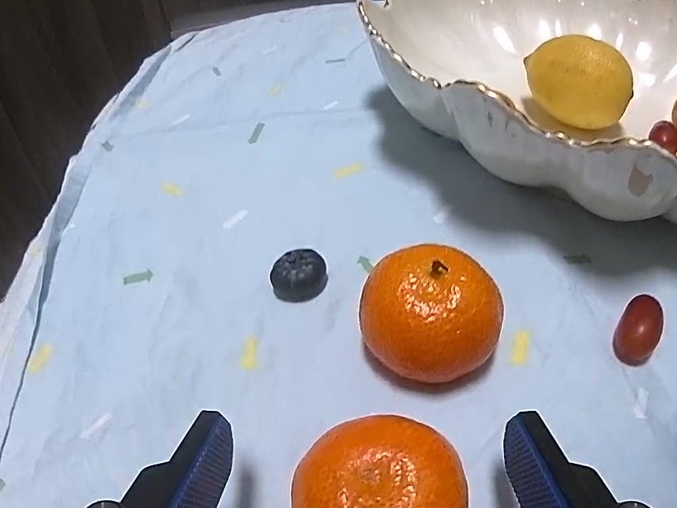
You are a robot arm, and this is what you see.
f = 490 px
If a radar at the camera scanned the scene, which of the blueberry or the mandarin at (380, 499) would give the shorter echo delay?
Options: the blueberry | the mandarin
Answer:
the mandarin
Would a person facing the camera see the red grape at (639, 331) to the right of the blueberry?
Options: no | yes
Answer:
no
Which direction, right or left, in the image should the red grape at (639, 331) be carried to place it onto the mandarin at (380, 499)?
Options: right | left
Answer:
left
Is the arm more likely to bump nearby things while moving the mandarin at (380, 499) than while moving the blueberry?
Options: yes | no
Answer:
yes
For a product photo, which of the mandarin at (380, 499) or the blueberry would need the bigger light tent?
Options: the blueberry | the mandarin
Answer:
the mandarin
